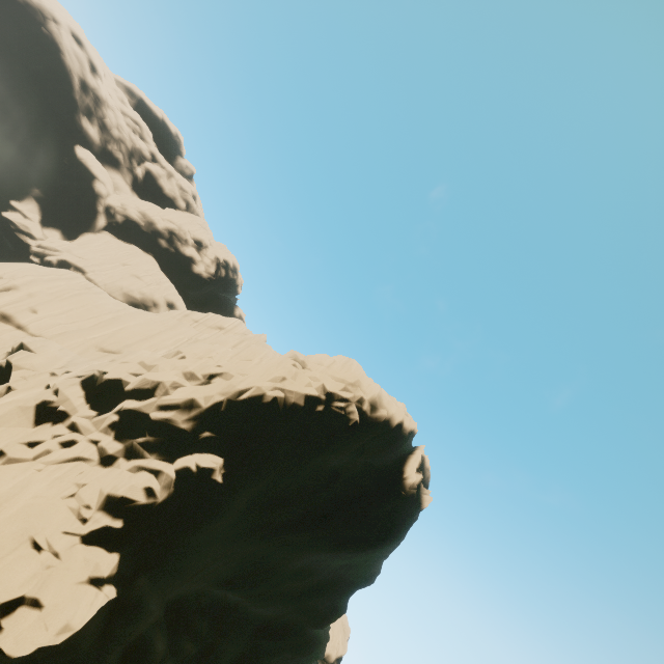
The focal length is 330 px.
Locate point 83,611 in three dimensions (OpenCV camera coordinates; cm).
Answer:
(-867, 976, 1159)

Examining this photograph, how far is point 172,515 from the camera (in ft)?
49.3

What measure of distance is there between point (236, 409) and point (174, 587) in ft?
32.4

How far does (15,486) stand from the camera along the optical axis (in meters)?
13.8

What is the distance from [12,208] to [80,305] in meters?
58.5

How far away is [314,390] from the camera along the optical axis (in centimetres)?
1942

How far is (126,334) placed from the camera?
29.4 meters

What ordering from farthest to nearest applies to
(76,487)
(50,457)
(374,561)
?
(374,561) → (50,457) → (76,487)

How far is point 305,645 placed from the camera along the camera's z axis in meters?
23.4

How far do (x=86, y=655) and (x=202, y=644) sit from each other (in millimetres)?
7595

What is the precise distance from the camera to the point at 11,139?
69562mm

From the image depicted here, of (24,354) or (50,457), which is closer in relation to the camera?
(50,457)

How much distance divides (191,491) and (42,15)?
111m

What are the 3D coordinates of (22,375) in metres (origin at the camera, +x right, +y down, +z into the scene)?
(-17.17, 2.39, 18.41)

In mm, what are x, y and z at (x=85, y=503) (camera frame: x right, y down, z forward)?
(-10489, 7309, 14133)

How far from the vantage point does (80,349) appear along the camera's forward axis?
84.0ft

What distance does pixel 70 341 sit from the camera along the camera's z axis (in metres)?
25.4

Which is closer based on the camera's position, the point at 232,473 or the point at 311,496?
the point at 232,473

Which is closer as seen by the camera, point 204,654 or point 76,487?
point 76,487

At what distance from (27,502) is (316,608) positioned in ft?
60.7

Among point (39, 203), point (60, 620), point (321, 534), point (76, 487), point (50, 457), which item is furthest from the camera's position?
point (39, 203)

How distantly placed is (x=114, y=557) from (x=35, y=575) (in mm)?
2460

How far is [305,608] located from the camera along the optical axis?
22.0m
